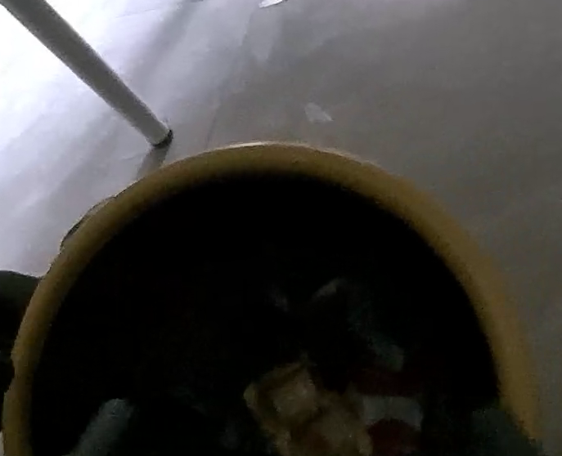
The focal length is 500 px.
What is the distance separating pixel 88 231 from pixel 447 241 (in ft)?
0.527

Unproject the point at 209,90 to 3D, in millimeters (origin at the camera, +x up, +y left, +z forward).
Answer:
(161, 84, 571)

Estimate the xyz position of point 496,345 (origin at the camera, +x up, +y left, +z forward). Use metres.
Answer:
(-0.037, -0.069, 0.148)

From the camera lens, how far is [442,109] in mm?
455

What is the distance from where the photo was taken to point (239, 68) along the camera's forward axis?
0.569 meters

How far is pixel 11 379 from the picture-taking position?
19.5 cm

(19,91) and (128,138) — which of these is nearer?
(128,138)

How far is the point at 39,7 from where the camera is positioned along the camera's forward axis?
1.192 feet

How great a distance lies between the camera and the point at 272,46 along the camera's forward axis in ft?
1.849

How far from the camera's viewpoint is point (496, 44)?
464 millimetres

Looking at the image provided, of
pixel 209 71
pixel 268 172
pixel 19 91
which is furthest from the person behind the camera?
pixel 19 91

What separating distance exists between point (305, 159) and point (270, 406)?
212 millimetres

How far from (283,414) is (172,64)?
1.520 ft

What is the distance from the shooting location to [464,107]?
0.449 meters

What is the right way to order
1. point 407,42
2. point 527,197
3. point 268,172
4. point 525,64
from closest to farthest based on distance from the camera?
point 268,172 < point 527,197 < point 525,64 < point 407,42

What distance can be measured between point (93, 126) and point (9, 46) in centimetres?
42.4

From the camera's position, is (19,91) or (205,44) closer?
(205,44)

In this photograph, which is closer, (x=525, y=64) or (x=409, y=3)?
(x=525, y=64)

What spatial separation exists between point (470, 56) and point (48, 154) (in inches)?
21.37

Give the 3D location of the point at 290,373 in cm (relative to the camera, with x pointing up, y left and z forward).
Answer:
(-10.4, -0.7, 35.1)

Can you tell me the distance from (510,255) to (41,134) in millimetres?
627

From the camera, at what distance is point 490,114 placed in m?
0.436

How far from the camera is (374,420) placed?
1.051 ft
